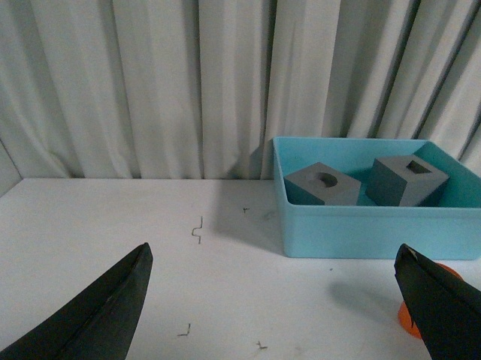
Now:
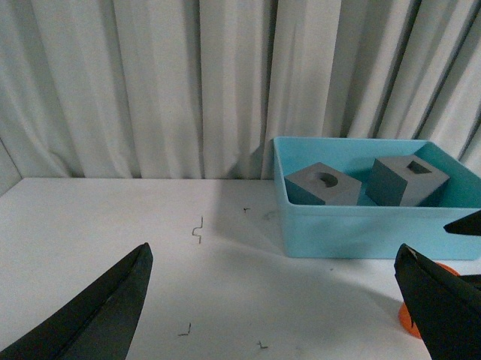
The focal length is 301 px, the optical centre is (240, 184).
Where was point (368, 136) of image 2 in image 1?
[368, 135]
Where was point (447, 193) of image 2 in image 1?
[447, 192]
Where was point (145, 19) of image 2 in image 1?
[144, 19]
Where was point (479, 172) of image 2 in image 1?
[478, 171]
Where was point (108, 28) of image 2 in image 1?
[107, 28]
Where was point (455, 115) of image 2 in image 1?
[454, 114]
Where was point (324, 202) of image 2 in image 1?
[323, 203]
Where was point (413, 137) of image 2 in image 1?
[413, 137]
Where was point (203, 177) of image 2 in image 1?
[202, 177]
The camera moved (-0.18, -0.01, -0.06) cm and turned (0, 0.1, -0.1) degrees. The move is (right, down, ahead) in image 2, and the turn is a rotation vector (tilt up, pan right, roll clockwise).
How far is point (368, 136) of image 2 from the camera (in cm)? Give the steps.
Match in image 1: (368, 135)
Lens distortion: small
Corrected for the turn = (368, 135) rotated by (0, -0.1, 0.1) degrees = (367, 135)
Parallax in x = 367 - 368 = -1 px, too small to triangulate
Estimated depth: about 61.0 cm
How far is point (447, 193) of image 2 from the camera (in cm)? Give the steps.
Match in image 1: (447, 192)
Lens distortion: small
Corrected for the turn = (447, 192) rotated by (0, -0.1, 0.1) degrees = (446, 192)
Parallax in x = 446 - 447 = -1 px, too small to triangulate
Estimated depth: about 52.4 cm
